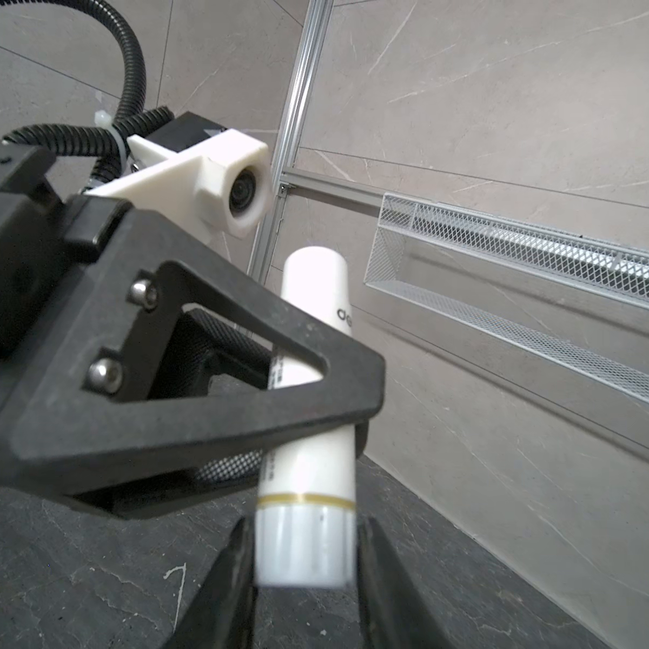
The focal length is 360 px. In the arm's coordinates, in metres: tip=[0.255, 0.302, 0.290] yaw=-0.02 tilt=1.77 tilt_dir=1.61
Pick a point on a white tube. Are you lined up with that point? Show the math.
White tube: pixel (306, 449)
Where the gripper would land, going straight down: (304, 532)
Gap right in the image: about -0.006 m
Gap up in the image: about 0.000 m
Image right, in the arm's axes = (cos(yaw), sin(yaw)) = (cos(-0.02), sin(-0.02)) = (1.000, -0.020)
Image up, in the arm's axes = (-sin(yaw), cos(yaw)) = (0.020, 1.000)
Move = gap right * image right + gap up * image up = -0.006 * (1.000, -0.020) + 0.000 * (0.020, 1.000) = (-0.006, 0.000) m
Target = tip + move = (0.255, 0.302) + (-0.006, 0.000) = (0.249, 0.302) m
Distance to move = sqrt((-0.006)^2 + 0.000^2) = 0.006 m
Lined up (within 0.02 m)? 0.006 < 0.02, so yes
